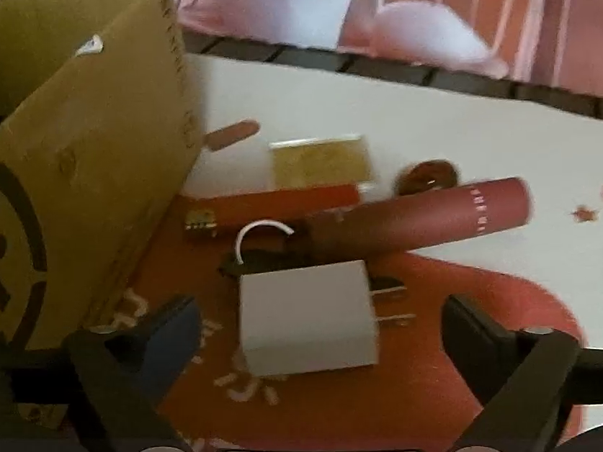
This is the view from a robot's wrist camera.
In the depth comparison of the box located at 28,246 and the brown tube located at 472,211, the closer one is the box.
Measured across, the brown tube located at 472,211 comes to 23 mm.
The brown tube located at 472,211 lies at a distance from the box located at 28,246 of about 172 mm.
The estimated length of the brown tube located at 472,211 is 106 mm.
